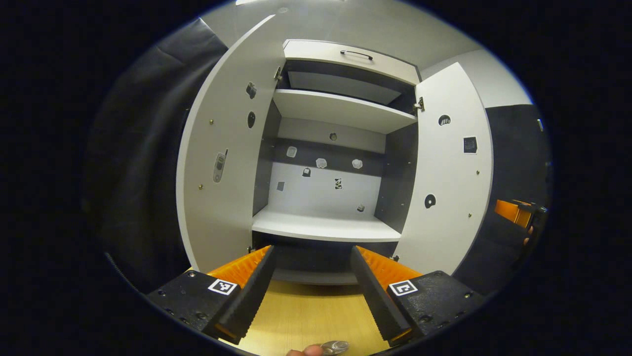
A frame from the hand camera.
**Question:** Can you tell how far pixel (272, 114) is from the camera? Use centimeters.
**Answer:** About 47.5 cm.

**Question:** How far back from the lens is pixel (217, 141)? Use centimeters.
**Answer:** About 18.2 cm.

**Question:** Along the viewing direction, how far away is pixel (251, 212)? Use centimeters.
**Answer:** About 38.2 cm.

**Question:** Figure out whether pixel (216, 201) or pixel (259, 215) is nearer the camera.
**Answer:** Pixel (216, 201).

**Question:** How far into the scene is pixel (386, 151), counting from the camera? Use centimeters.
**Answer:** About 62.5 cm.

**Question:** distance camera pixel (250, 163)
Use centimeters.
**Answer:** About 33.5 cm.

